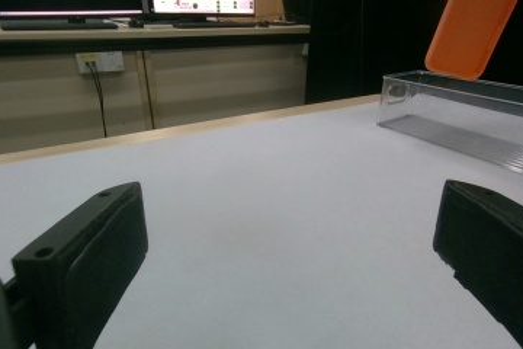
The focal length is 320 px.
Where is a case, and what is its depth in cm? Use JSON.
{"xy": [468, 37], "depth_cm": 39.5}
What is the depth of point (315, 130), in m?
0.46
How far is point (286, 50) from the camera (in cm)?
174.4
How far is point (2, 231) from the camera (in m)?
0.24
